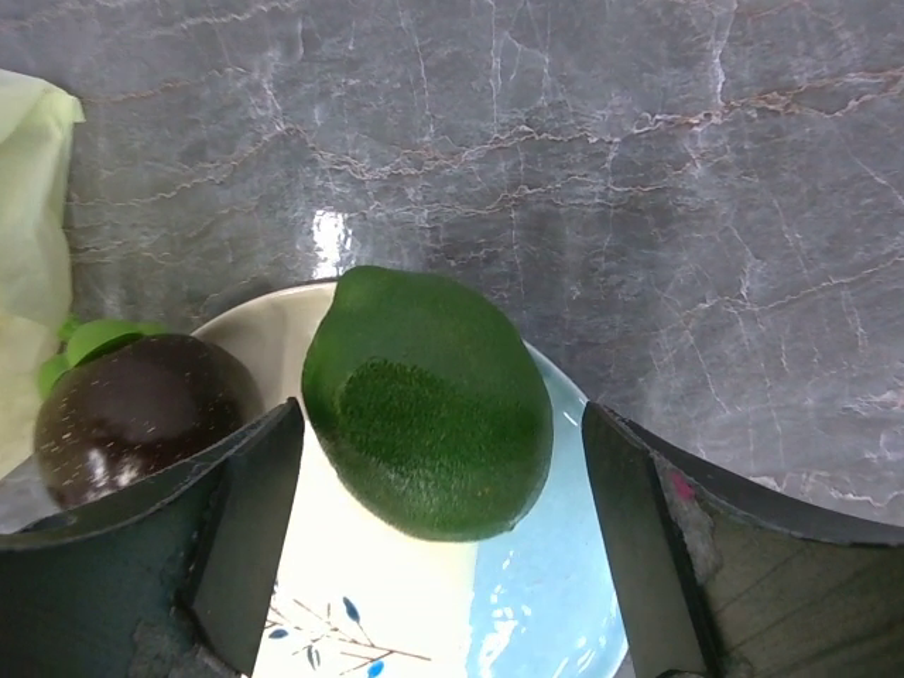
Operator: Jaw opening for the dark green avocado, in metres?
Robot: 0.068
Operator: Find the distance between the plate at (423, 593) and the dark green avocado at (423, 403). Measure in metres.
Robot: 0.120
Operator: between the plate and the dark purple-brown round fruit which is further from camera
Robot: plate
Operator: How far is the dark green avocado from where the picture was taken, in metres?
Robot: 0.132
